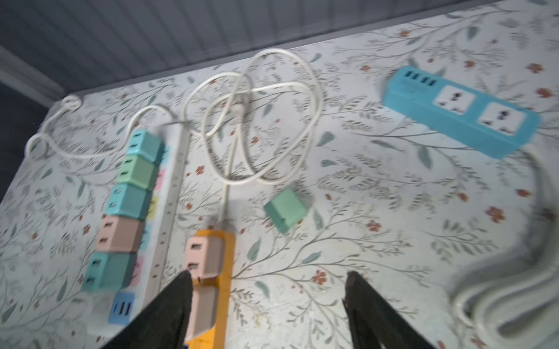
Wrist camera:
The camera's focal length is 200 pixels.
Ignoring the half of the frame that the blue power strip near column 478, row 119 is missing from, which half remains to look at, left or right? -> right
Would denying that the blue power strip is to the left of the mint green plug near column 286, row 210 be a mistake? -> no
